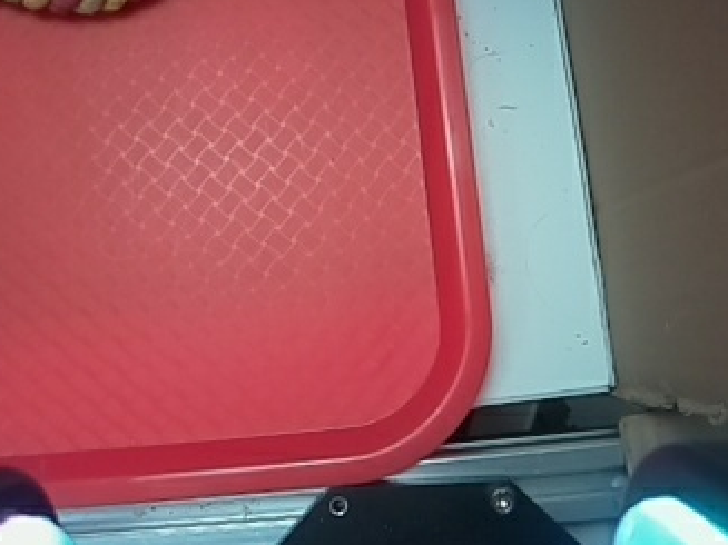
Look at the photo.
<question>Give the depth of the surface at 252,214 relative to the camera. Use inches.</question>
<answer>11.4 in</answer>
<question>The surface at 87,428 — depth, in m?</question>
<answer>0.281 m</answer>
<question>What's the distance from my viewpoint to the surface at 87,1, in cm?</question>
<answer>28.6 cm</answer>
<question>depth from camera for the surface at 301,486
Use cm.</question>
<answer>27.8 cm</answer>
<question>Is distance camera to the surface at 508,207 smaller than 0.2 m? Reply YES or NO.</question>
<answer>NO</answer>
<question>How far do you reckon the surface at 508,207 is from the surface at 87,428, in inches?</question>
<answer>7.4 in</answer>
